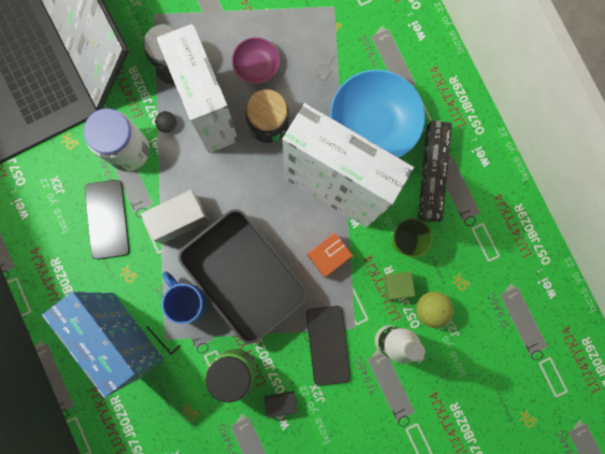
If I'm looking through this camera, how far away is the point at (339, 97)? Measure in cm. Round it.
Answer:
~117 cm
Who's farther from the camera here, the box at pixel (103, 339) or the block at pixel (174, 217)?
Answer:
The block
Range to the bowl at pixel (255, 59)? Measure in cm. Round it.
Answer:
~121 cm
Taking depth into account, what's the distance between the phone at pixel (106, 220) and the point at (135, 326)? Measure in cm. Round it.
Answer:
~22 cm
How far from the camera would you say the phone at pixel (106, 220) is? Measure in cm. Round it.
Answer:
~116 cm
